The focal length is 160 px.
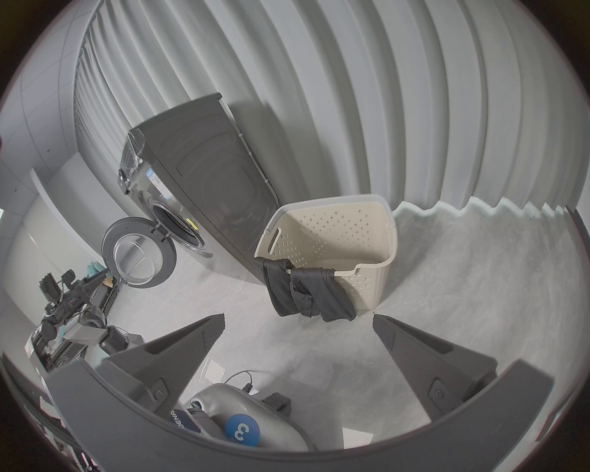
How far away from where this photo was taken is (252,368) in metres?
0.54

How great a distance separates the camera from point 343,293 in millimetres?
399

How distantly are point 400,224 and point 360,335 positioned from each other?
0.58 m

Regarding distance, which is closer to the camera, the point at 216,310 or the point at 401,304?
the point at 401,304

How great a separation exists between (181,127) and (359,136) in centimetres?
69.6

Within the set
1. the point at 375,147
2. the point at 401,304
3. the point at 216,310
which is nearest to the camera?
the point at 401,304

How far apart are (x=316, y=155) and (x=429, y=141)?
523 mm

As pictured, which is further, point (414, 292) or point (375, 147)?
point (375, 147)

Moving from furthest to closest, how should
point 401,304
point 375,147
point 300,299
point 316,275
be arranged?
point 375,147 > point 401,304 > point 300,299 > point 316,275

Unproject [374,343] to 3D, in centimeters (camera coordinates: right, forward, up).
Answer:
(27.5, 45.9, -37.7)

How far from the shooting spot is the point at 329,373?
443mm

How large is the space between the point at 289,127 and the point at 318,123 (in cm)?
13.9

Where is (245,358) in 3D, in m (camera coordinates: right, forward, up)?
(-0.222, 0.579, -0.543)

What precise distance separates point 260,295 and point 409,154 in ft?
3.26

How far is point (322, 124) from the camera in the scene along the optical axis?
63.4 cm

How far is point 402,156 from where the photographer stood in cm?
59.9

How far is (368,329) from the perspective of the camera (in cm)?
50.0

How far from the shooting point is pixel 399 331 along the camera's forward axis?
6.8cm

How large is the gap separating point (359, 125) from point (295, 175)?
406 mm

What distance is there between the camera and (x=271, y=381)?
481 mm

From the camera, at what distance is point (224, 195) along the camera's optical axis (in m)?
0.56

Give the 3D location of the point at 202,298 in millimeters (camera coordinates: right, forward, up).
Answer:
(-625, 926, -420)

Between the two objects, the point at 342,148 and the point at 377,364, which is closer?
the point at 377,364
